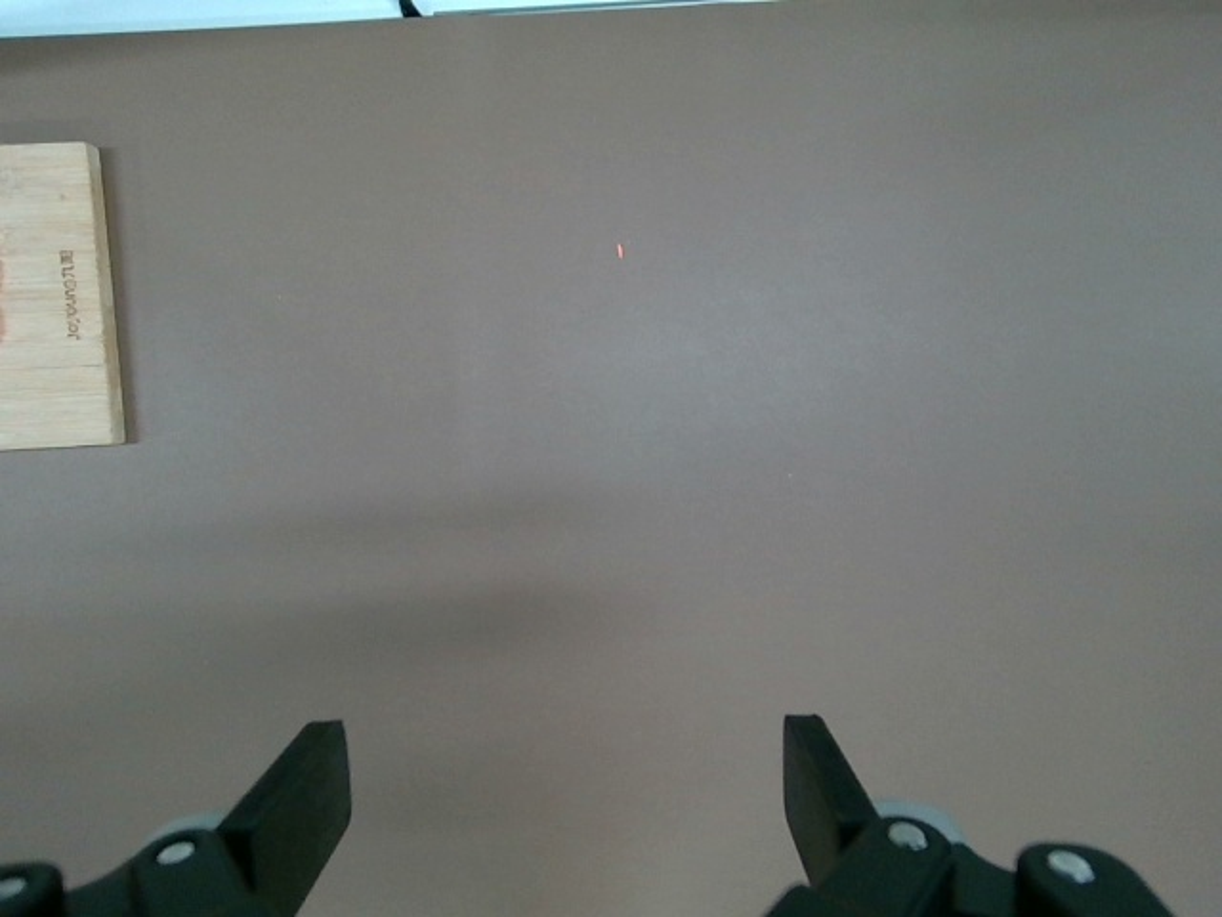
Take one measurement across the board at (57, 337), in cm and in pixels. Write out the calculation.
Actual size ≈ 23.7 cm
Opposite edges: (48, 143), (63, 445)
Size in pixels = √((63 - 48)² + (445 - 143)²) = 302 px
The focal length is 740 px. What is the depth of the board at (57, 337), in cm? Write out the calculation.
Distance = focal length × actual size / size in pixels = 740 × 23.7 / 302 = 58.1 cm
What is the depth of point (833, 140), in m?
0.59
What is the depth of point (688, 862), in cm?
63.4
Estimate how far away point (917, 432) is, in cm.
61.1
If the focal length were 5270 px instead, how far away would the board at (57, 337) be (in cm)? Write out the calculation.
Distance = focal length × actual size / size in pixels = 5270 × 23.7 / 302 = 413.6 cm
